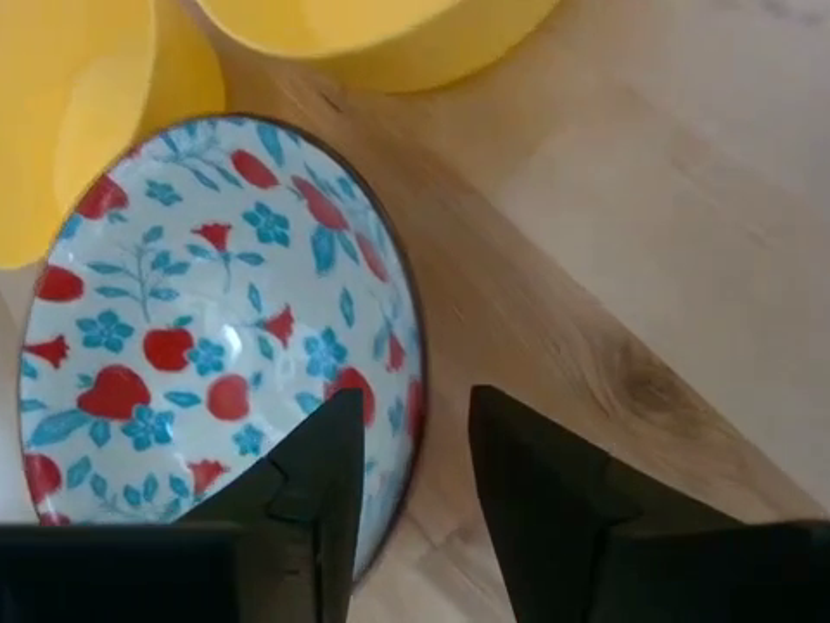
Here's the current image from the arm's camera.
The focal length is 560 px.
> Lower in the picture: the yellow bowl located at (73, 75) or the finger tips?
the finger tips
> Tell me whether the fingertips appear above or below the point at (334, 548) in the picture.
above
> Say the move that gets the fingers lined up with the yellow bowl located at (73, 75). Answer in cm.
left by 13.5 cm and up by 7.1 cm
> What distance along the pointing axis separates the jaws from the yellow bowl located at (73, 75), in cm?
15.7 cm
